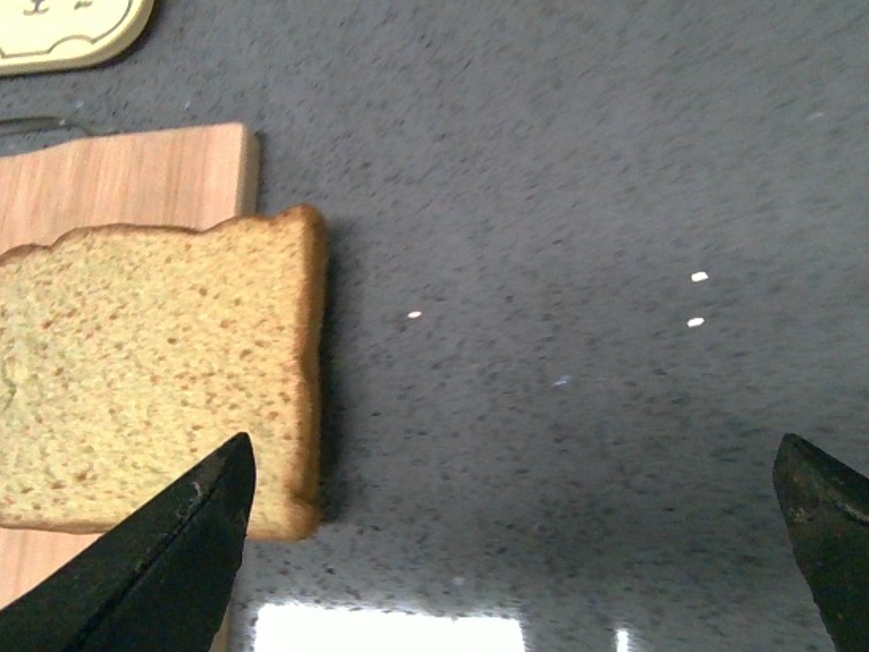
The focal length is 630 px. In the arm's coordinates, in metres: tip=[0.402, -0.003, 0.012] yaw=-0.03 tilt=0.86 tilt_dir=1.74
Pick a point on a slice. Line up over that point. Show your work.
Slice: at (111, 350)
Going straight down, the gripper lands at: (551, 486)
Error right in the picture ≈ -0.156 m
Error up in the picture ≈ 0.045 m
Picture right, in the arm's axes = (cos(yaw), sin(yaw)) = (cos(-0.03), sin(-0.03)) = (1.000, -0.030)
Picture up, in the arm's axes = (-sin(yaw), cos(yaw)) = (0.030, 1.000)
Move = error right * picture right + error up * picture up = -0.156 * (1.000, -0.030) + 0.045 * (0.030, 1.000) = (-0.155, 0.050) m
New position = tip + move = (0.402, -0.003) + (-0.155, 0.050) = (0.247, 0.047) m
Distance to move = sqrt((-0.155)^2 + 0.050^2) = 0.163 m
Already lined up (within 0.02 m)? 0.163 >= 0.02, so no
